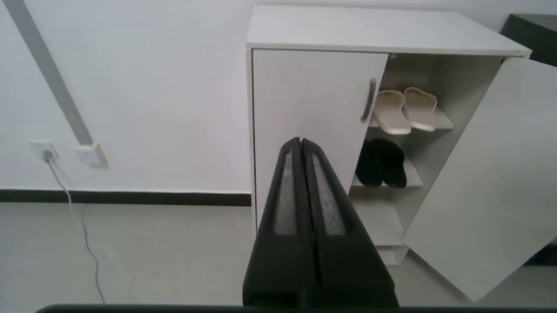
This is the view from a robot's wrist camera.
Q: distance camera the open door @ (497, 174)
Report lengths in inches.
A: 25.0 inches
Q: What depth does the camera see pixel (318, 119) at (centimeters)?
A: 59.6 centimeters
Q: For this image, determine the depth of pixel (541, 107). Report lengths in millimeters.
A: 533 millimeters
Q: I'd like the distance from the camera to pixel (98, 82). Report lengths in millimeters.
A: 838 millimeters
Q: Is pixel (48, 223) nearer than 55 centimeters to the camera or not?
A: No
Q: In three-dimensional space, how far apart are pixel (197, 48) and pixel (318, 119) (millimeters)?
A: 414 millimeters
